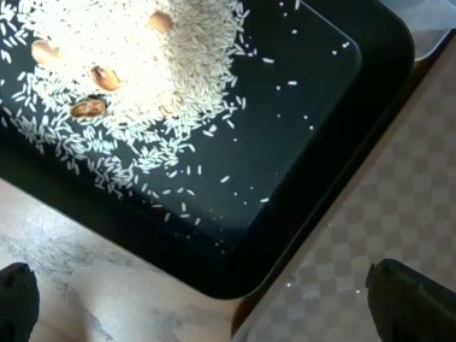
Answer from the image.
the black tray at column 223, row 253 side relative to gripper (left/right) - Right.
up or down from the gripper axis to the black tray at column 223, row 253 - Down.
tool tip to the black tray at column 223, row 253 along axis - 13.2 cm.
